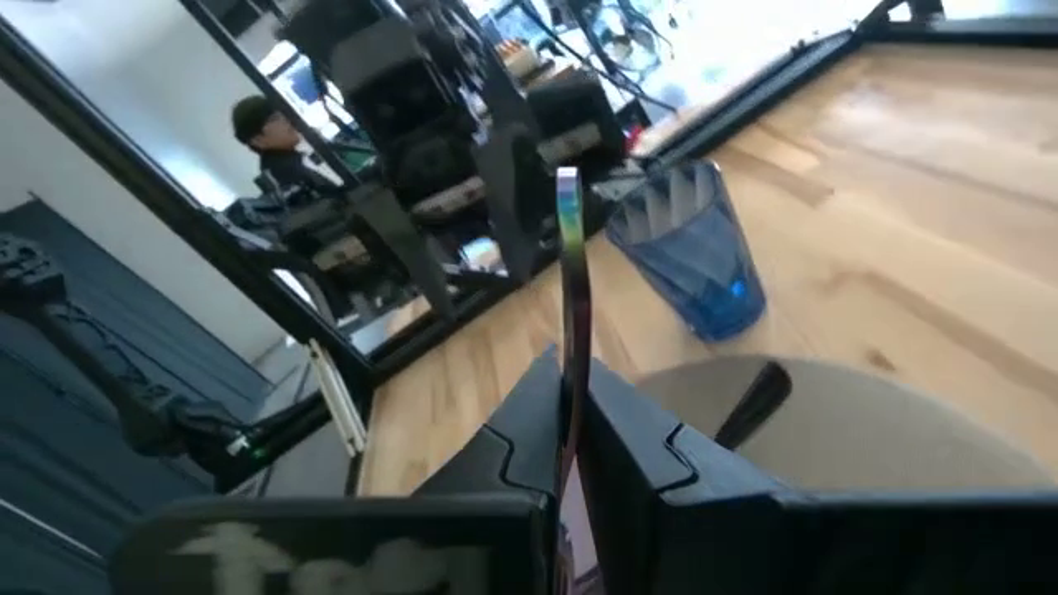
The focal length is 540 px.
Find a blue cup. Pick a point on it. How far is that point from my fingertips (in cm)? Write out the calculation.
Where the fingertips would meet: pixel (577, 386), depth ≈ 10.9 cm
Blue cup: pixel (696, 228), depth ≈ 34.6 cm
Forward = object depth − fingertip depth = 34.6 − 10.9 = 23.7 cm
Right of the fingertips ≈ 9.9 cm
Down from the fingertips ≈ -6.0 cm
Distance = √(forward² + right² + down²) = √(23.7² + 9.9² + (-6.0)²) = 26.4 cm
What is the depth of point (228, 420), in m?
0.755
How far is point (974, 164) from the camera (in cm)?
37.9
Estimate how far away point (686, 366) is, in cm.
40.8
